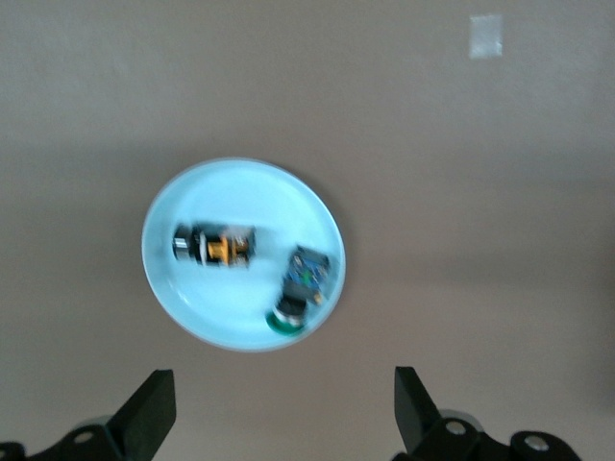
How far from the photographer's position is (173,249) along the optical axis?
1.062 ft

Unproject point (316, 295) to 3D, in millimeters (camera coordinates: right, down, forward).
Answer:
(5, 55, 335)

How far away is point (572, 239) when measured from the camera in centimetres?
33.9

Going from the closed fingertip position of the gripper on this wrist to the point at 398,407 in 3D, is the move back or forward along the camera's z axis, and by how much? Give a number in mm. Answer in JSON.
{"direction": "back", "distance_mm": 23}

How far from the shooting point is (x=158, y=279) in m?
0.354

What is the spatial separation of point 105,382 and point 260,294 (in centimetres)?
21.5

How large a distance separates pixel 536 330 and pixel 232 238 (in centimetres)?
31.1

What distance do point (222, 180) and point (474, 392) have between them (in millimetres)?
339

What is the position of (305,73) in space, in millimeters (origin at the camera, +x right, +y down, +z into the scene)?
(-4, -133, 306)

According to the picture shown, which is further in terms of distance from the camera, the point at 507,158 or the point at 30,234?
the point at 30,234

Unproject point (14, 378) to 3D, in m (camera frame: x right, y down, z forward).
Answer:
(-0.333, 0.162, 0.416)

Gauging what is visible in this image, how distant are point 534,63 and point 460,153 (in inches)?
3.43

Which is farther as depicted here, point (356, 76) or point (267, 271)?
point (267, 271)

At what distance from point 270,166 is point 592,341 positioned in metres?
0.360

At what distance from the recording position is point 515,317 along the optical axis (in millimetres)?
365

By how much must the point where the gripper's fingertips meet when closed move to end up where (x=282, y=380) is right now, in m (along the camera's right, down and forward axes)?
(-0.020, 0.095, 0.236)

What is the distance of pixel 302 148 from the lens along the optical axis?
325 mm

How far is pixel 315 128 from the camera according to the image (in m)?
0.319

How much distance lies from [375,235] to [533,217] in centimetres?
14.3

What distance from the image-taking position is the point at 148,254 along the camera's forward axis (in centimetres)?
34.4

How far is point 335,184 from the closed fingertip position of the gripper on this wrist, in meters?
0.203

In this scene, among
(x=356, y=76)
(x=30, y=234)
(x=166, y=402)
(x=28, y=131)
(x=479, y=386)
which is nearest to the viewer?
(x=166, y=402)

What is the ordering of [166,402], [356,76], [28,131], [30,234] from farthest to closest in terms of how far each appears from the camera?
1. [30,234]
2. [28,131]
3. [356,76]
4. [166,402]

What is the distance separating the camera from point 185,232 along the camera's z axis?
1.049 feet

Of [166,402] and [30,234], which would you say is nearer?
[166,402]

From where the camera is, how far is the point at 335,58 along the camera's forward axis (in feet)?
0.990

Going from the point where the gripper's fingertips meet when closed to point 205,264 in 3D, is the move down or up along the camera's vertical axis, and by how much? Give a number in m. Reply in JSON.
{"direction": "up", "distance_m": 0.036}
